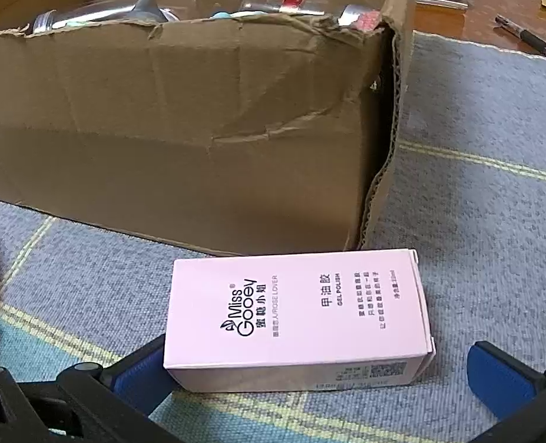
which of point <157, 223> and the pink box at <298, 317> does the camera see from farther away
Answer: Point <157, 223>.
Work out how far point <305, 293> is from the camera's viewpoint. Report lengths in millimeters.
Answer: 132 mm.
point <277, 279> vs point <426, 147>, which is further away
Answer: Point <426, 147>.
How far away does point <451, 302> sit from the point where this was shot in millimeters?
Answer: 160 mm.
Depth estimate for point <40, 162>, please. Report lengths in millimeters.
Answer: 166 mm.
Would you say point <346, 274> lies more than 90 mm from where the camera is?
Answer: Yes.
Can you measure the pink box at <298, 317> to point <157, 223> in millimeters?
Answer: 77 mm.
